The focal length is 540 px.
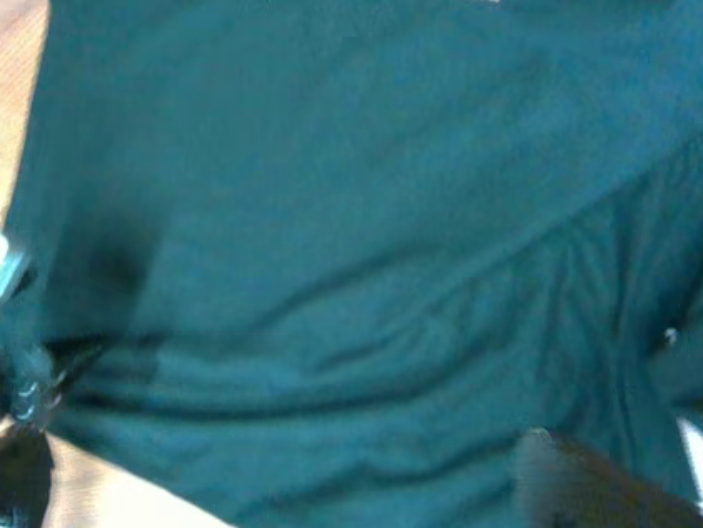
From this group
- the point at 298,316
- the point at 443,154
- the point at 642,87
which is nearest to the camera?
the point at 642,87

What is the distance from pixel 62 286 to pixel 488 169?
1.301 ft

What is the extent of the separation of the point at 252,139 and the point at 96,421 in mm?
305

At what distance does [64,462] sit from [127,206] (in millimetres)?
267

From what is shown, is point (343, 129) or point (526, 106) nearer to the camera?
point (526, 106)

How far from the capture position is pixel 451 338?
0.375 metres

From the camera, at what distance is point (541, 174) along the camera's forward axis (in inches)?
13.74

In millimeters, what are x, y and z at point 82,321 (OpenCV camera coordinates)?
(-254, 55, 486)

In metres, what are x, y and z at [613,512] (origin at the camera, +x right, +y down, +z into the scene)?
(0.033, 0.032, 0.074)

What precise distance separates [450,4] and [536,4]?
0.172ft

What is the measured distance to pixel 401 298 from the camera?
384mm

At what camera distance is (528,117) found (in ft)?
1.145

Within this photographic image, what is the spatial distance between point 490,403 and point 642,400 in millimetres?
85

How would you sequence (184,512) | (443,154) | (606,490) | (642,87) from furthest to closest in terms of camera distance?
(184,512), (443,154), (642,87), (606,490)

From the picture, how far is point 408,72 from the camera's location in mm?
371

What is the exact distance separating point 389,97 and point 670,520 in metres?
0.342

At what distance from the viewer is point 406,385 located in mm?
387

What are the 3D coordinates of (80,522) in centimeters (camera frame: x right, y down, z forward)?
(-26.6, 25.5, 50.6)

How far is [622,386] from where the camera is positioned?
343mm

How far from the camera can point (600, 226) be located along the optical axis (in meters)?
0.340

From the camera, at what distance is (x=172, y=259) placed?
0.446 m

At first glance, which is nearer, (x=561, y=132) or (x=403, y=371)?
(x=561, y=132)

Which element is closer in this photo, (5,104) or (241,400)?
(241,400)
